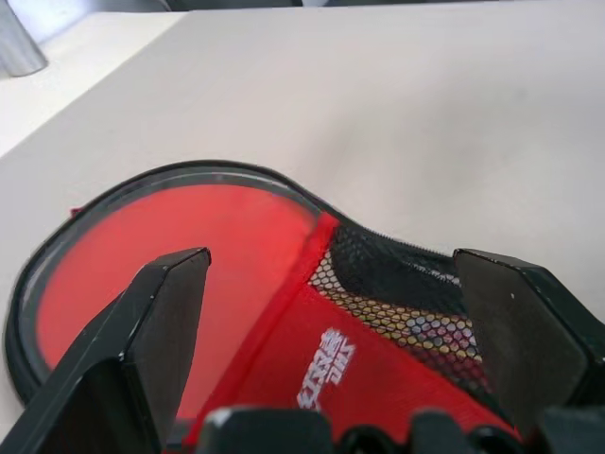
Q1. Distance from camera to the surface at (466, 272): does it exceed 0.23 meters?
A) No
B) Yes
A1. A

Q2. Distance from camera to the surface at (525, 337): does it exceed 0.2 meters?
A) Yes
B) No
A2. B

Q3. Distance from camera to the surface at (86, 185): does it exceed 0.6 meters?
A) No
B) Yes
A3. A

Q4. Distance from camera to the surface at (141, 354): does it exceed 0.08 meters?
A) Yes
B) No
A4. B

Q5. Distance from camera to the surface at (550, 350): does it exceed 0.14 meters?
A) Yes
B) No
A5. B

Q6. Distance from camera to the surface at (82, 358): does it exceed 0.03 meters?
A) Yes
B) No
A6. A

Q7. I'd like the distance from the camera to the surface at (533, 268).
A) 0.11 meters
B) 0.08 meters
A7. B

